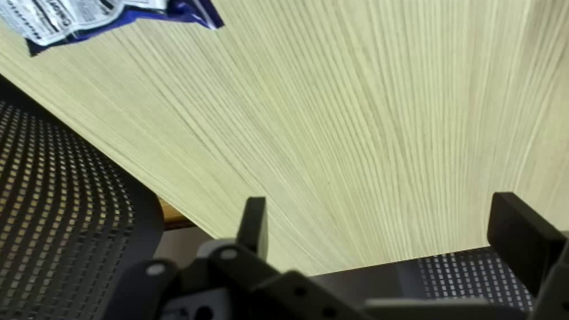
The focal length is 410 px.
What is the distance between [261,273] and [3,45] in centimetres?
29.1

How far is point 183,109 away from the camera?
35.6 cm

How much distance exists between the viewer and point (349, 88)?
0.342 meters

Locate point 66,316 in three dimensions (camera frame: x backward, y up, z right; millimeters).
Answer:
(-581, -217, -301)

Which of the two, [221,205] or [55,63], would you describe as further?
[221,205]

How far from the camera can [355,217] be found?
53.9 centimetres

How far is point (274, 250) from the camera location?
61.7 centimetres

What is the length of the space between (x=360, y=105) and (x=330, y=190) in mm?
145

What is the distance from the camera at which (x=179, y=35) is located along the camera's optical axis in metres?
0.294

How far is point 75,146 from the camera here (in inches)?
27.50

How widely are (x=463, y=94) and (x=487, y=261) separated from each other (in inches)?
22.51

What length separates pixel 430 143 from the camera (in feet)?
1.344

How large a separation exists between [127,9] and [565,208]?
585 millimetres

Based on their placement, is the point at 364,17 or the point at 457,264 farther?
the point at 457,264

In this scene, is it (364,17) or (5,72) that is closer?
(364,17)

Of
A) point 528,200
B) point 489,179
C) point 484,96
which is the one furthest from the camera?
point 528,200

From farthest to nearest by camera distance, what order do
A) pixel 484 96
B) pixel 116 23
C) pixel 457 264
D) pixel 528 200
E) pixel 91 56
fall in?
pixel 457 264
pixel 528 200
pixel 484 96
pixel 91 56
pixel 116 23

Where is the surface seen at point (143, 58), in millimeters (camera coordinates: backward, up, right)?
(-310, 75, -104)

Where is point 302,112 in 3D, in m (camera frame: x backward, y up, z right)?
(-0.366, 0.041, 0.017)

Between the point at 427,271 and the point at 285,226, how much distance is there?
16.08 inches

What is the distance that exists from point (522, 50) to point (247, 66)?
8.36 inches

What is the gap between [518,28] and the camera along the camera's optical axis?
29.7cm

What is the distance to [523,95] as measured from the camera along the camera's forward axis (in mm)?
357
